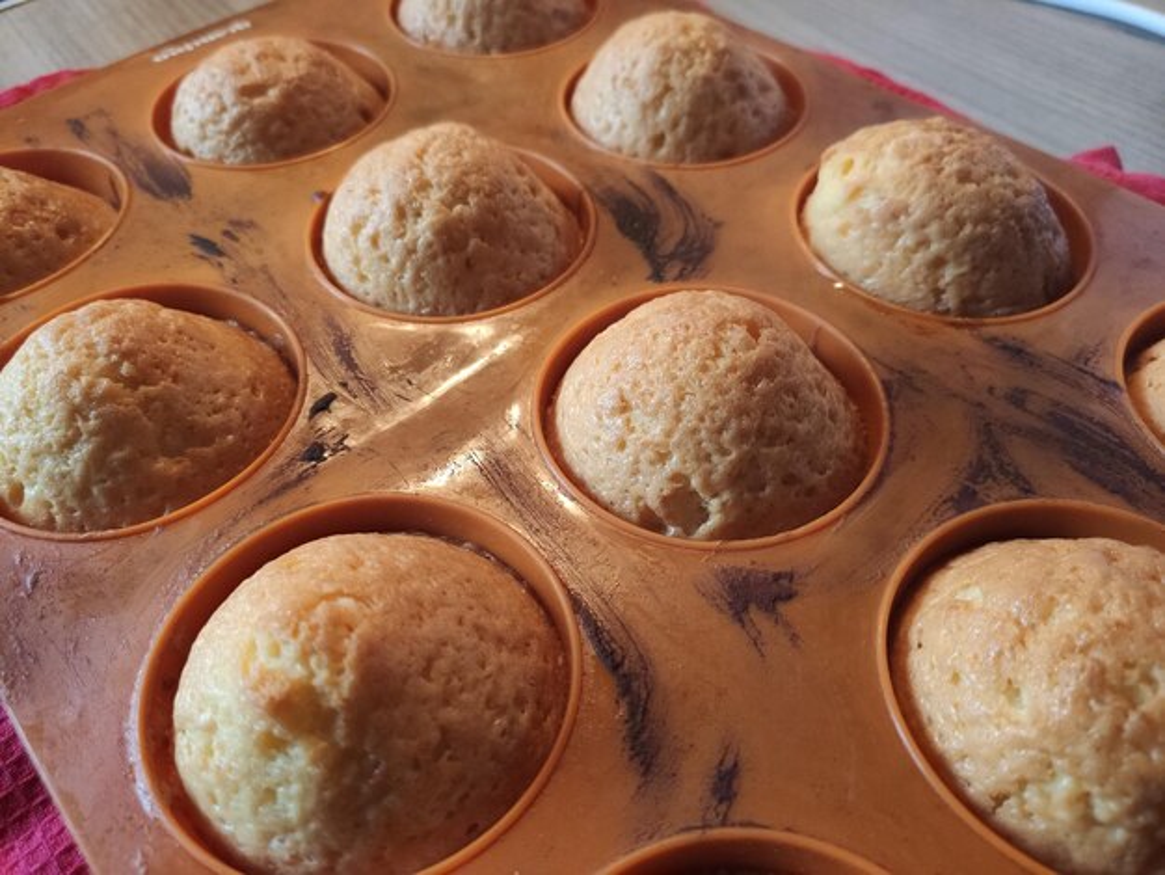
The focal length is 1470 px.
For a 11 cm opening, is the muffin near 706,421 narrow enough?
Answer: Yes.
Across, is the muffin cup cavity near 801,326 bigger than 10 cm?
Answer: No.
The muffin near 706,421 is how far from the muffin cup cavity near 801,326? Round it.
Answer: Roughly 5 cm.
